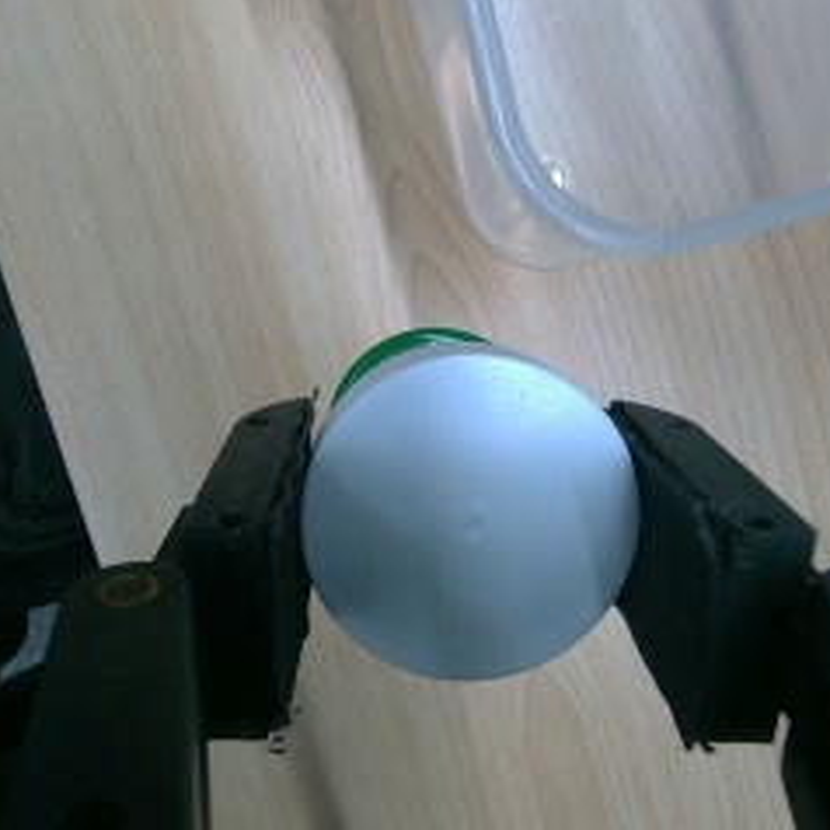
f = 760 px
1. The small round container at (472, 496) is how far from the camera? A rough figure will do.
8 cm
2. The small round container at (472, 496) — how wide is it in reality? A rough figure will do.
4 cm
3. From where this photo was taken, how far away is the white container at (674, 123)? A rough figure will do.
25 cm
